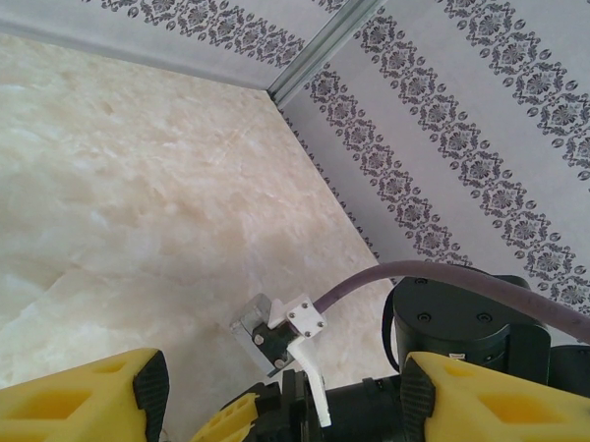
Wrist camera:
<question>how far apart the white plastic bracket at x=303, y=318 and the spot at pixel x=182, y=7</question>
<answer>roughly 18.5 in</answer>
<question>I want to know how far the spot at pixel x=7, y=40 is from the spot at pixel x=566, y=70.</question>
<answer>roughly 27.6 in</answer>
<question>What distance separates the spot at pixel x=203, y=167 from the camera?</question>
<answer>roughly 18.3 in</answer>
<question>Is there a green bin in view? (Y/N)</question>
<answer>N</answer>
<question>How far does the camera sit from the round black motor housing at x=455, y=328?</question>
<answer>roughly 7.3 in</answer>
